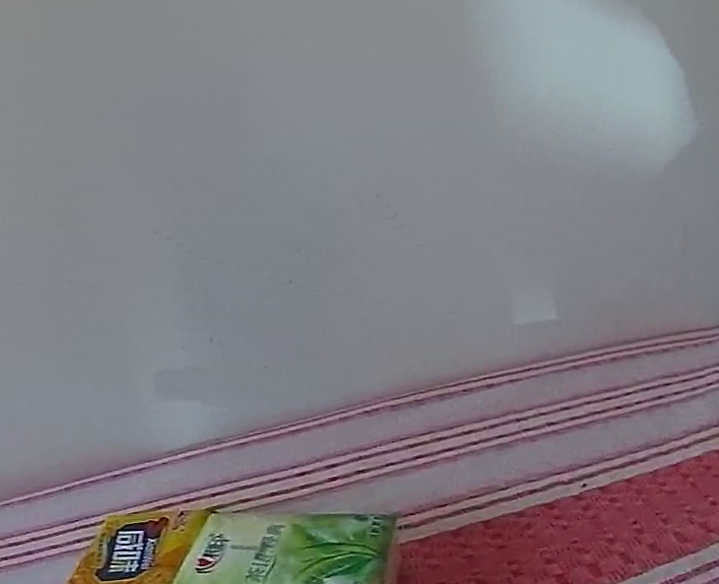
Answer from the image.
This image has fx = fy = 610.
How far off is the point at [226, 426] from whoever took this picture? Answer in a sentence.
The point at [226, 426] lies at roughly 36 centimetres from the camera.
At what distance from the camera does the point at [174, 152] appear? Answer in a sentence.
The range from the camera to the point at [174, 152] is 30 centimetres.
What's the spatial distance between the point at [226, 426] and the point at [174, 152]? Answer in a sentence.
The real-world distance between the point at [226, 426] and the point at [174, 152] is approximately 16 centimetres.
